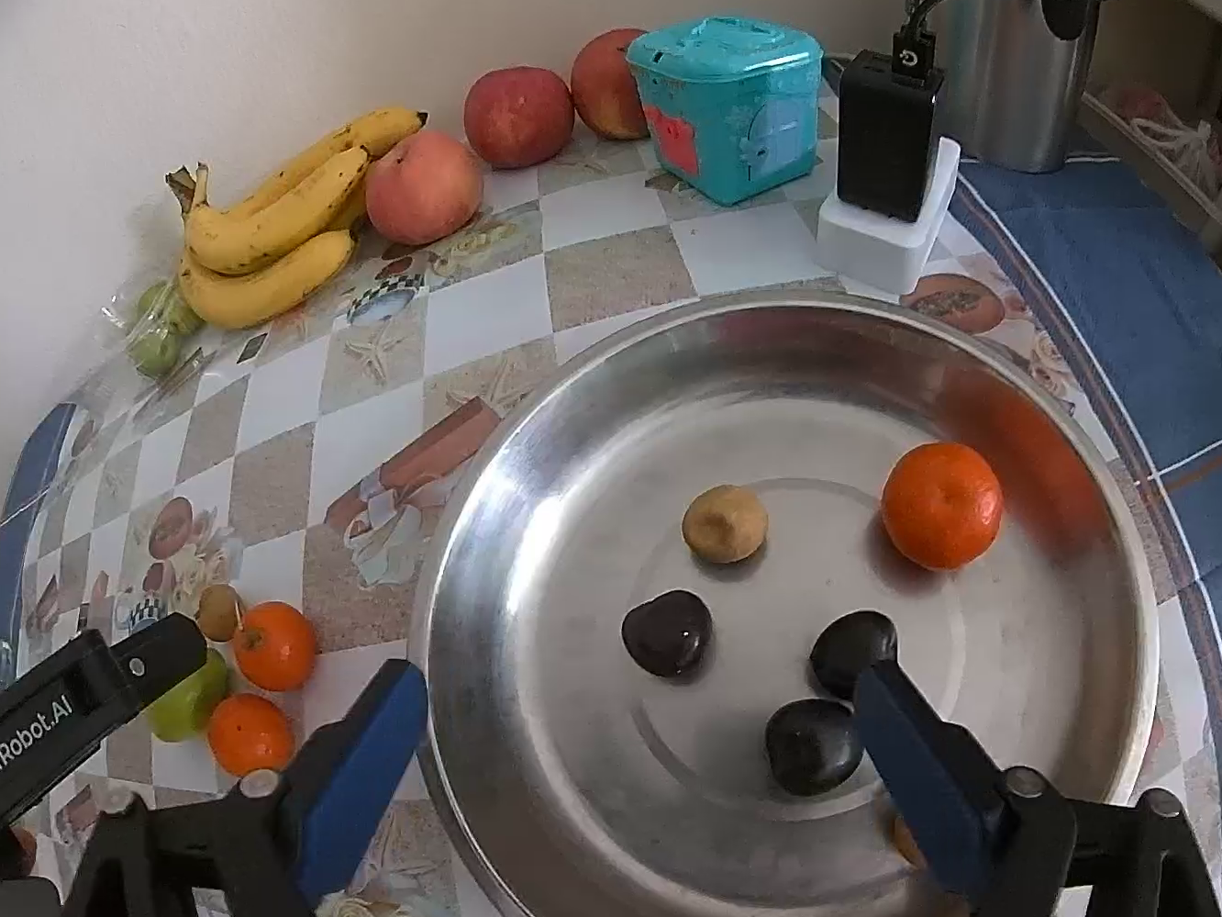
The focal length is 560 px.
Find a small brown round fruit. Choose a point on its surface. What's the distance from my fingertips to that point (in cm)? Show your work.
Where the fingertips would meet: at (641, 666), depth: about 12.9 cm
Small brown round fruit: at (723, 523), depth: about 16.9 cm
Ahead = object depth - fingertip depth = 16.9 - 12.9 = 4.0 cm
Right of the fingertips: about 2.5 cm
Down from the fingertips: about -3.3 cm
Straight-line distance = sqrt(ahead^2 + right^2 + down^2) = sqrt(4.0^2 + 2.5^2 + (-3.3)^2) = 5.8 cm
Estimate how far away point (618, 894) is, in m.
0.140
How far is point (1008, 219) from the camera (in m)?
0.226
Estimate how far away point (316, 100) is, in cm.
29.0
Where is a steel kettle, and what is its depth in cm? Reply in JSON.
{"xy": [1024, 117], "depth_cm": 22.2}
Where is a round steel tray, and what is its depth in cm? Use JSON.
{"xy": [611, 801], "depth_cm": 16.0}
